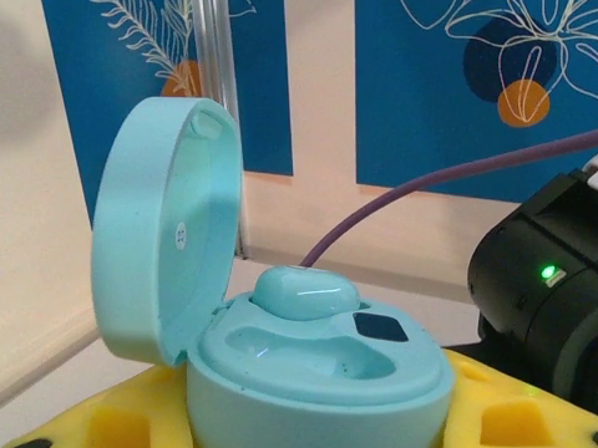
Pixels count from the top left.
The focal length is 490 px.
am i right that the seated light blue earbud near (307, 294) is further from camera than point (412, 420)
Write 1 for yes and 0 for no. 1
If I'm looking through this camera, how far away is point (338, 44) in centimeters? approximately 69.1 cm
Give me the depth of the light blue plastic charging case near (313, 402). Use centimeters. approximately 6.2 cm
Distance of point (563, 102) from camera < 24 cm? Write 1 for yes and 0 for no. 0
